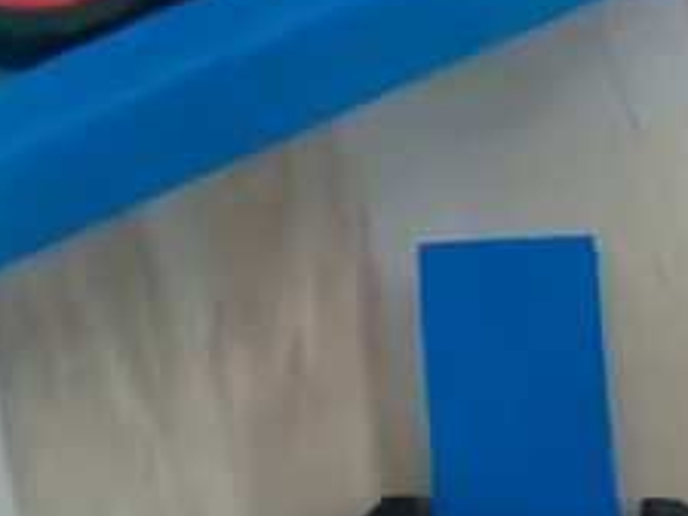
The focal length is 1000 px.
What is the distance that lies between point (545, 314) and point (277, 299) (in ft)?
0.093

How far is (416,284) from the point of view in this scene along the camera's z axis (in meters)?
0.106

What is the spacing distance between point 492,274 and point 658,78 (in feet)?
0.094

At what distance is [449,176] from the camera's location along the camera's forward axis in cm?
10.8

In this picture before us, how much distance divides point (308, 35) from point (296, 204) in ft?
0.088

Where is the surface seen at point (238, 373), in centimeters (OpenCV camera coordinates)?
(-1.1, 1.2, 10.6)

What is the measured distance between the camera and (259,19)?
0.084 m

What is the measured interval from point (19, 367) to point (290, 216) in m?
0.033

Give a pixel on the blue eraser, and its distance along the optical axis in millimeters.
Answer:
(520, 437), 99 millimeters

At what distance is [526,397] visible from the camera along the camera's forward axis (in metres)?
0.100

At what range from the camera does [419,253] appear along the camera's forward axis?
0.345 ft

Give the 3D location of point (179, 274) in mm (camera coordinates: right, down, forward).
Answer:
(-17, 2, 109)

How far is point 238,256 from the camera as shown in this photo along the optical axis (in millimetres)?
109

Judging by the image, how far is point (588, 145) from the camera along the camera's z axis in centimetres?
10.7

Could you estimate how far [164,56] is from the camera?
84mm
